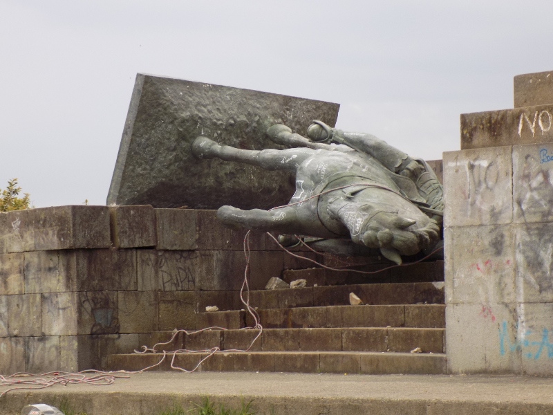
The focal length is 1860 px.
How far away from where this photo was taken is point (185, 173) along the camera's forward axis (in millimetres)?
21379

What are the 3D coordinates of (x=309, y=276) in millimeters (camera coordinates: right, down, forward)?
(343, 718, 19415)

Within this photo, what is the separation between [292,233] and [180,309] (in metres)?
1.54

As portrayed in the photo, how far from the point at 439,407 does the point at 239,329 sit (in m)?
7.41

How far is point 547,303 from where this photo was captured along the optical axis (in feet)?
39.3

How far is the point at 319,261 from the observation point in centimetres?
2033

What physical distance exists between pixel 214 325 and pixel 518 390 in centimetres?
833

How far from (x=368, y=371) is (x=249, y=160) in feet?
24.2

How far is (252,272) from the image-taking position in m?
20.1

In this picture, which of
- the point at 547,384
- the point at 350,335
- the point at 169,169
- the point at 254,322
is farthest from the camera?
the point at 169,169

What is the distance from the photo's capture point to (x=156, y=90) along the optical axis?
20.5 metres

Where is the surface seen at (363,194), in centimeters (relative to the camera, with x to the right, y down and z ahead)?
(82, -13, 1748)

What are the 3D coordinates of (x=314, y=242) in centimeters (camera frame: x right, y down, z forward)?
(39, 36, 1922)

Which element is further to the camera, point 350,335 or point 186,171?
point 186,171

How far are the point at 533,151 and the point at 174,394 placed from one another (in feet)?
9.33

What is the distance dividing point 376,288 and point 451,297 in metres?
3.69

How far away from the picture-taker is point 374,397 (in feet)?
33.6

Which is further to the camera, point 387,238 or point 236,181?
point 236,181

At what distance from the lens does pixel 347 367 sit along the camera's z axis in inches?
551

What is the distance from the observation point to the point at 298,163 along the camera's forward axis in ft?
63.4

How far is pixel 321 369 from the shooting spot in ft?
46.8

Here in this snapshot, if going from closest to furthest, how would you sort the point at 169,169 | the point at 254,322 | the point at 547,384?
the point at 547,384 < the point at 254,322 < the point at 169,169
